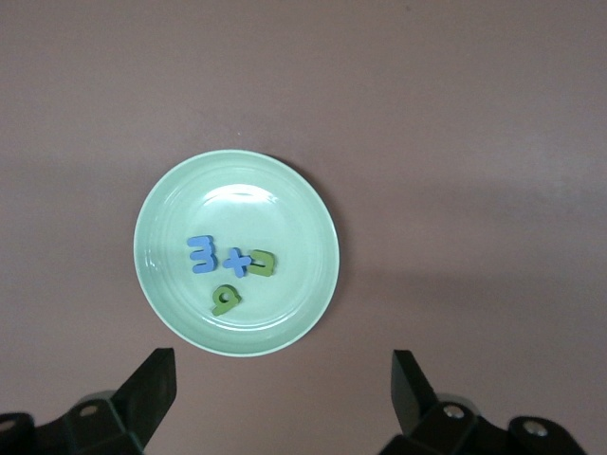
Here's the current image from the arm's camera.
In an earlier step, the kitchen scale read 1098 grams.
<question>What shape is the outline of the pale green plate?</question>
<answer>Round</answer>
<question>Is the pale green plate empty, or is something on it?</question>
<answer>The plate has a few small colored pieces on it.</answer>
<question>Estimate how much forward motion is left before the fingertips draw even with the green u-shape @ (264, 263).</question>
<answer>around 20.5 centimeters</answer>
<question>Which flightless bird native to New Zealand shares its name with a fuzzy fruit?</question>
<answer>The kiwi</answer>
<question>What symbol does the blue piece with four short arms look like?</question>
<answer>It looks like a plus sign or an x.</answer>
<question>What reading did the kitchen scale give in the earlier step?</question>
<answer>The kitchen scale read 1098 grams.</answer>
